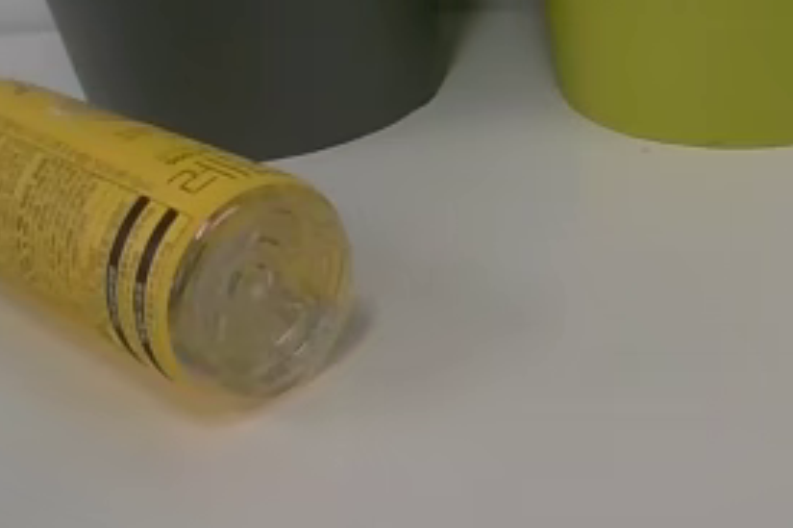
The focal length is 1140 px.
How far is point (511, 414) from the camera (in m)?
0.302
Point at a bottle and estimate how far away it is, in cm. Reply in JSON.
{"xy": [171, 255], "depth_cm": 27.7}
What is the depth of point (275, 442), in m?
0.301
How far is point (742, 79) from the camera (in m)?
0.400
